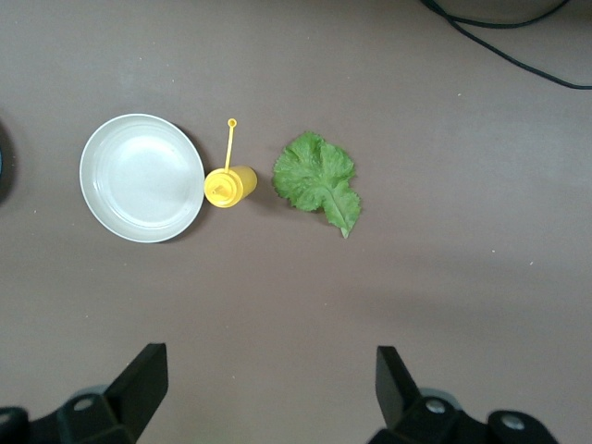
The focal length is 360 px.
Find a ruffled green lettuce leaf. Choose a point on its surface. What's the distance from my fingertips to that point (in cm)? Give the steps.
Where the fingertips would meet: pixel (274, 353), depth ≈ 16.4 cm
Ruffled green lettuce leaf: pixel (317, 178), depth ≈ 55.0 cm
Ahead = object depth - fingertip depth = 55.0 - 16.4 = 38.6 cm
Right of the fingertips ≈ 4.1 cm
Down from the fingertips ≈ -12.8 cm
Distance = √(ahead² + right² + down²) = √(38.6² + 4.1² + (-12.8)²) = 40.9 cm
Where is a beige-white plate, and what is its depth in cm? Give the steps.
Position in the image: (141, 178)
Opposite edges: (141, 114), (141, 242)
Apparent size = 242 - 114 = 128 px
Actual size ≈ 19.9 cm
Depth = focal length · actual size / apparent size = 360 · 19.9 / 128 = 56.0 cm
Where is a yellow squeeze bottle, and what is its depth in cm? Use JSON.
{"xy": [229, 185], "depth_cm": 41.7}
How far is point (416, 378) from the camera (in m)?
0.614
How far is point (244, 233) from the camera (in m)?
0.583
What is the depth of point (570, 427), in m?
0.617
